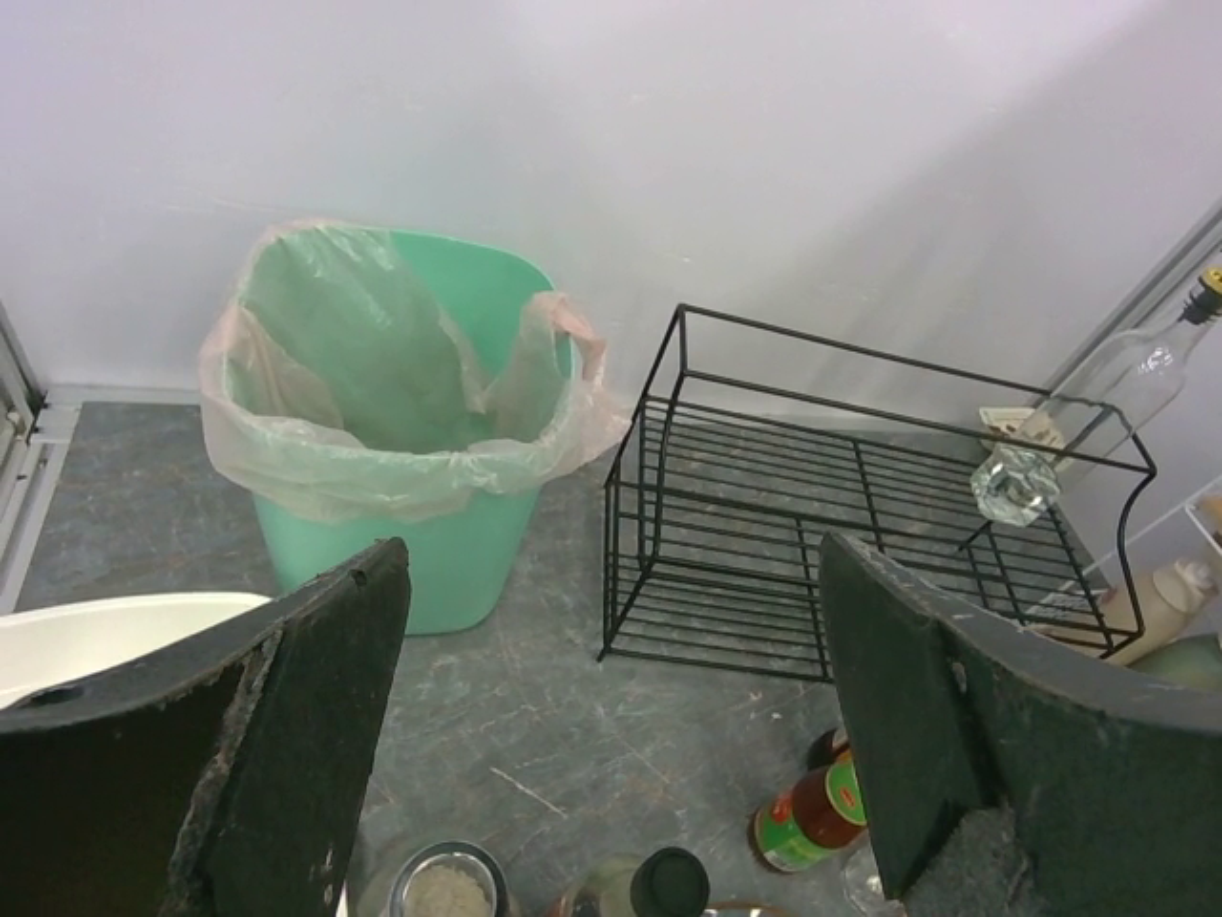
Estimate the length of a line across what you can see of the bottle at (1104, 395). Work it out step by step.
True size ≈ 6.7 cm
Endpoints: (1079, 366), (1134, 429)
Size in pixels = √((1134 − 1079)² + (429 − 366)²) = 84 px
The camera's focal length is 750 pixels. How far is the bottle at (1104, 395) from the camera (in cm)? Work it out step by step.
Distance from the camera = focal length × true size ÷ size in pixels = 750 × 6.7 ÷ 84 = 59.8 cm
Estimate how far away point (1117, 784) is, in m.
0.06
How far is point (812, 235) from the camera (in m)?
0.75
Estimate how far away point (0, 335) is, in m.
0.64
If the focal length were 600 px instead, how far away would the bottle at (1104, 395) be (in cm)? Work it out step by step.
Distance from the camera = focal length × true size ÷ size in pixels = 600 × 6.7 ÷ 84 = 47.9 cm
